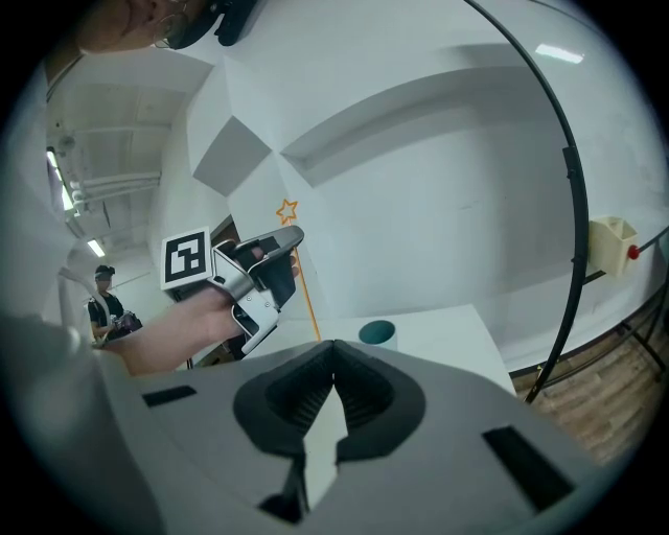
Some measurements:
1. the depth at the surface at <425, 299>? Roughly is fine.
631 millimeters
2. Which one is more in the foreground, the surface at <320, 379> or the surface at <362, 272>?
the surface at <320, 379>
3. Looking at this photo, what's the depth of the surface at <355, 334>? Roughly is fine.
498 millimeters
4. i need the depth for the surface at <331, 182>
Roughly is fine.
640 millimeters
